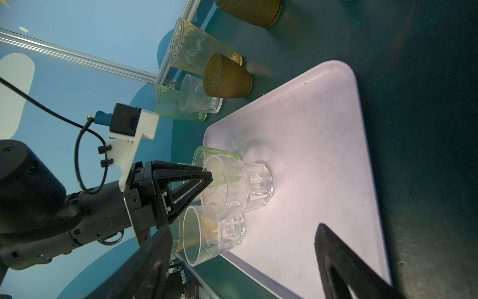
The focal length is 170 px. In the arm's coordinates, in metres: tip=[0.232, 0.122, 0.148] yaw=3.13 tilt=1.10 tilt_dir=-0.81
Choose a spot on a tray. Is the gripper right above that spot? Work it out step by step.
Tray: at (297, 131)
Spot straight below the gripper: (348, 213)
Error right in the image ≈ -0.052 m
Error up in the image ≈ 0.094 m
Image right, in the arm's axes = (cos(yaw), sin(yaw)) = (cos(3.13), sin(3.13)) = (-1.000, 0.012)
Image up, in the arm's axes = (-sin(yaw), cos(yaw)) = (-0.012, -1.000)
Move = error right · image right + error up · image up = -0.052 · (-1.000, 0.012) + 0.094 · (-0.012, -1.000) = (0.051, -0.095) m
Target = tip + move = (0.232, 0.122) + (0.051, -0.095) = (0.283, 0.027) m
Distance to move = √(0.051² + (-0.095)²) = 0.108 m
Lined up (within 0.02 m)? 0.108 ≥ 0.02, so no
